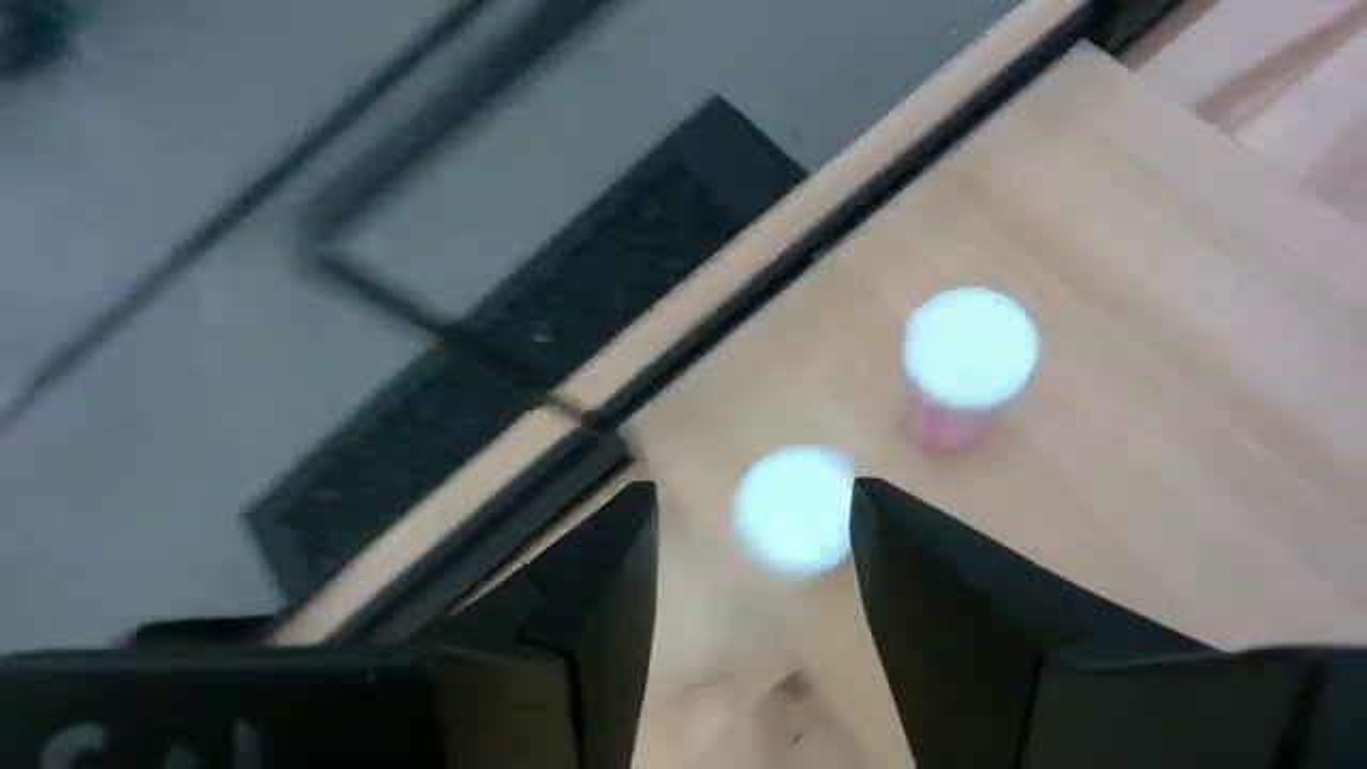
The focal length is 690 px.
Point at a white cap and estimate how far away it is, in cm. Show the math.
Pixel: (970, 342)
Endpoints: (904, 348), (1039, 348)
Size in pixels = 1039 - 904 = 135 px
Actual size ≈ 2.6 cm
Distance = focal length × actual size / size in pixels = 690 × 2.6 / 135 = 13.3 cm
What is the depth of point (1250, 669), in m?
0.038
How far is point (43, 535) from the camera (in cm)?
148.3
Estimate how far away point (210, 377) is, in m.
1.482
